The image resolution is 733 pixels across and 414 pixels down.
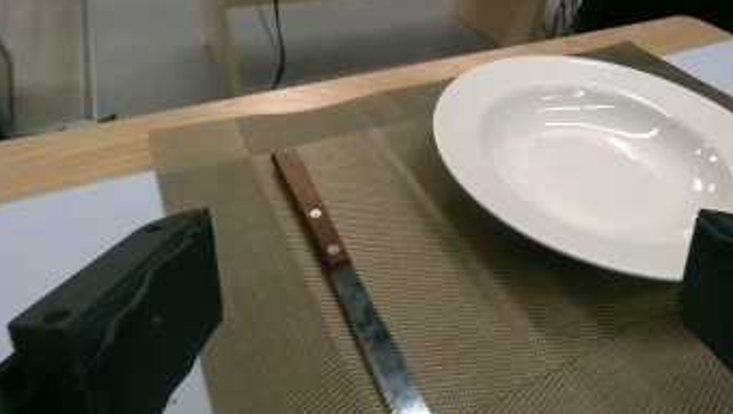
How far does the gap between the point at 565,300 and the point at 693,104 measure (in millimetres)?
192

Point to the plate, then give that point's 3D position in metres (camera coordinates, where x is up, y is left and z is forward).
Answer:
[617,158], at (0.033, -0.172, 0.309)

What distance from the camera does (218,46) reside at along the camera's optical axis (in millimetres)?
1606

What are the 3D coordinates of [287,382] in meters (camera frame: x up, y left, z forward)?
(-0.075, 0.033, 0.199)

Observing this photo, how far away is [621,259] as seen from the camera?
0.206m

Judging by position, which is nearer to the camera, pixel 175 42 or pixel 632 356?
pixel 632 356

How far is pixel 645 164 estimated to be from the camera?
0.995 ft

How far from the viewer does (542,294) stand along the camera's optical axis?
0.769ft

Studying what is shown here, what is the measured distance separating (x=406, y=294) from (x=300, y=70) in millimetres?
1704

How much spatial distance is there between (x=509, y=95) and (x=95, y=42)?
2.094 metres

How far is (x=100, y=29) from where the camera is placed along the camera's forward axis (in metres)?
2.043

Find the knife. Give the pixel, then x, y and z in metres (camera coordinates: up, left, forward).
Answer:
(358, 309), at (-0.049, 0.003, 0.223)

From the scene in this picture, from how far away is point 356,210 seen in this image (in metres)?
0.276

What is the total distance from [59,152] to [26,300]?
0.141 m

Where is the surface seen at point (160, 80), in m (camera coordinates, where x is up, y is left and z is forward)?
(0.452, 0.734, 1.738)

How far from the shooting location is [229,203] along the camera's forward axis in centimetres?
27.8

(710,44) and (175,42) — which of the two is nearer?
(710,44)

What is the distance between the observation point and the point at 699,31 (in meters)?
0.529

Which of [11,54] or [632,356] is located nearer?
[632,356]
